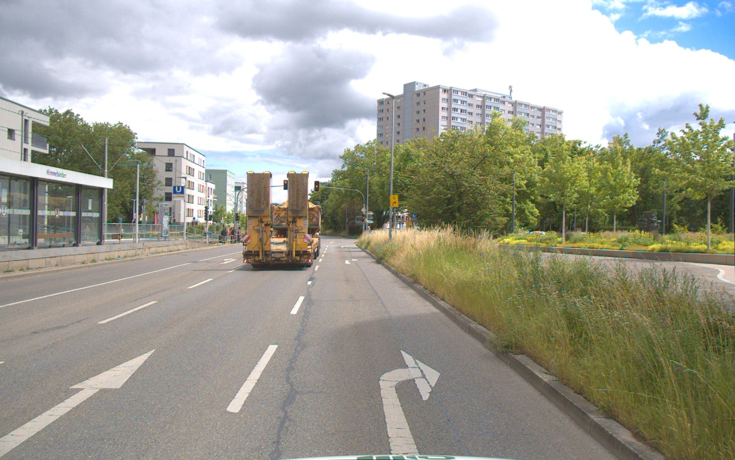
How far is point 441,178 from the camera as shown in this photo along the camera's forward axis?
101 ft

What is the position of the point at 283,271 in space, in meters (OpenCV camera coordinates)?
(-3.23, 1.56, 22.18)

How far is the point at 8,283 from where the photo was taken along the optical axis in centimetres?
1745

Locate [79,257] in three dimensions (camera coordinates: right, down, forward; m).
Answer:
(-11.46, 1.16, 24.11)

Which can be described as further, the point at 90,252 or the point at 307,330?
the point at 90,252

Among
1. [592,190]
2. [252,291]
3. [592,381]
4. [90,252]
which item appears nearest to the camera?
[592,381]

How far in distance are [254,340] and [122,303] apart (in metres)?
5.57

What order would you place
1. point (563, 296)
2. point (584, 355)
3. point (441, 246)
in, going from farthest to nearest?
point (441, 246)
point (563, 296)
point (584, 355)

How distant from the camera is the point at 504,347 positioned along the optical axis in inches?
291

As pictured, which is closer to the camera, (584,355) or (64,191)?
(584,355)

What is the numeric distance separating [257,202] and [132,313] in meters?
11.4

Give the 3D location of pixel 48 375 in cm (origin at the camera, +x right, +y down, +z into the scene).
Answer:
(-339, 148, 645)

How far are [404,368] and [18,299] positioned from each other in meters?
10.6

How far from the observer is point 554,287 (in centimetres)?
843

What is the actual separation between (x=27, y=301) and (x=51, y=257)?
9.15 m

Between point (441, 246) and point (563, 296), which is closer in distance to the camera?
point (563, 296)

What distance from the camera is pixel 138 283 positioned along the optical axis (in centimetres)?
1786

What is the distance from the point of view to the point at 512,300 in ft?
28.1

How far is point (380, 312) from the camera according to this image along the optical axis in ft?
37.5

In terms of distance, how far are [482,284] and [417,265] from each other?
17.4 ft

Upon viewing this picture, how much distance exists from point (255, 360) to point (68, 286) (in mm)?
11854

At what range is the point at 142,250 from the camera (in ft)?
105

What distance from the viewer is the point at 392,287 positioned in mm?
16270
